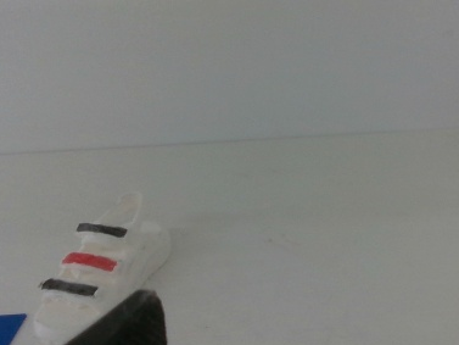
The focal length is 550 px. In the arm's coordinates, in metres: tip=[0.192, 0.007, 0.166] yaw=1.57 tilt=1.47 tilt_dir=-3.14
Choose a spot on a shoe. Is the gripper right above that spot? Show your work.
Shoe: pixel (102, 270)
Going straight down, the gripper lands: below the image
Error right in the image ≈ -0.148 m
Error up in the image ≈ 0.221 m
Image right, in the arm's axes = (cos(yaw), sin(yaw)) = (cos(1.57), sin(1.57)) = (0.001, 1.000)
Image up, in the arm's axes = (-sin(yaw), cos(yaw)) = (-1.000, 0.001)
Move = error right · image right + error up · image up = -0.148 · (0.001, 1.000) + 0.221 · (-1.000, 0.001) = (-0.221, -0.148) m
Goal = tip + move = (0.192, 0.007) + (-0.221, -0.148) = (-0.029, -0.141) m
Distance to move = √((-0.221)² + (-0.148)²) = 0.266 m
Lined up (within 0.02 m)? 0.266 ≥ 0.02, so no
